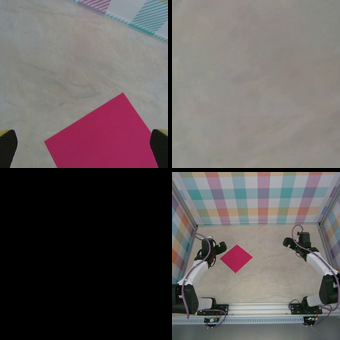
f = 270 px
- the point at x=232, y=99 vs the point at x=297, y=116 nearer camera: point at x=297, y=116
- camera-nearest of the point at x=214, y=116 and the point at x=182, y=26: point at x=214, y=116
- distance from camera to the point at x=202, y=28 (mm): 382
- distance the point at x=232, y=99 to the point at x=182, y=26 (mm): 153
